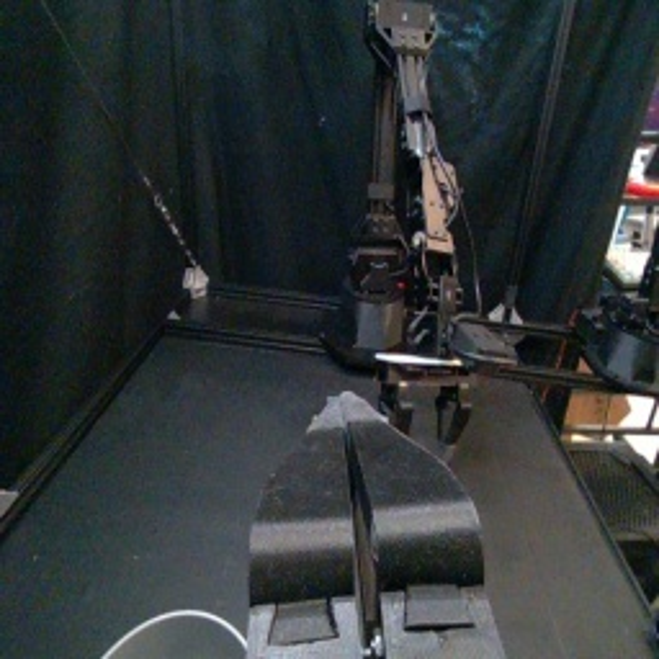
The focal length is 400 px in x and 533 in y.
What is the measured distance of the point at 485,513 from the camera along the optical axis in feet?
1.833

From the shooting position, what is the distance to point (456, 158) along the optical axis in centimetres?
98.5
